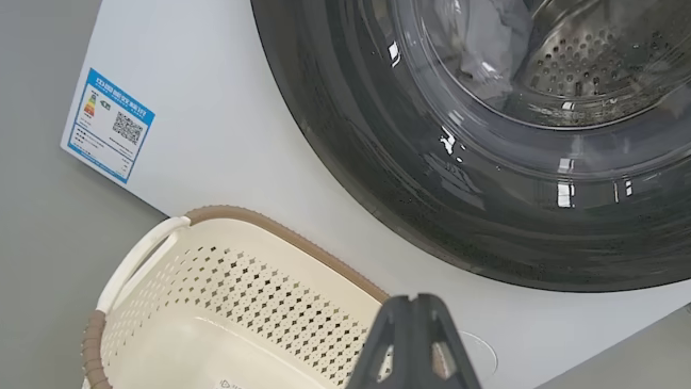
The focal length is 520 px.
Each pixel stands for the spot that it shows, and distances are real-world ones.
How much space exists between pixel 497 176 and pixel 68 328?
1.275 ft

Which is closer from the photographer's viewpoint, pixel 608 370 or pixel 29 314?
pixel 29 314

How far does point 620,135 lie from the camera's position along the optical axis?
16.07 inches

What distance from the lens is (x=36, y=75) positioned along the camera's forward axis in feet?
2.06

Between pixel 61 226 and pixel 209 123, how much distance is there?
181mm

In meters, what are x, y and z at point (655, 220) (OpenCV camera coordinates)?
(0.242, 0.020, 0.378)

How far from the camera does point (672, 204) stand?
37.1cm

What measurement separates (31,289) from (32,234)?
0.187 ft

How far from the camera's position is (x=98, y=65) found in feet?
1.61

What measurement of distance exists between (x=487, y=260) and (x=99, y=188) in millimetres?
408

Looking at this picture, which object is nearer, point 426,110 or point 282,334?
point 426,110

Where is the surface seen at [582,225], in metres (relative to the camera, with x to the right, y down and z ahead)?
(0.191, 0.025, 0.399)

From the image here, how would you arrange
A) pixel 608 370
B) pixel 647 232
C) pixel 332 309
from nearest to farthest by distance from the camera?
pixel 647 232 → pixel 332 309 → pixel 608 370

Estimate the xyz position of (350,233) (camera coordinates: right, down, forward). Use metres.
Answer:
(0.005, 0.040, 0.517)

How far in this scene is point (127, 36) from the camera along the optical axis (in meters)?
0.46

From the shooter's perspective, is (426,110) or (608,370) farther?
(608,370)

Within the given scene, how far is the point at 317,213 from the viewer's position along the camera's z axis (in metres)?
0.51

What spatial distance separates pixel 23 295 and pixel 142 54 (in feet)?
0.75

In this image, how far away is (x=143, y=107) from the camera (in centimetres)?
50.2

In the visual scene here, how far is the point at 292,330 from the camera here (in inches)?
21.52

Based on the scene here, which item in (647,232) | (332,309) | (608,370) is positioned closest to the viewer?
(647,232)

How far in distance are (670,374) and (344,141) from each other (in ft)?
3.23

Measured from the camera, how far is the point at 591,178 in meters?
0.41
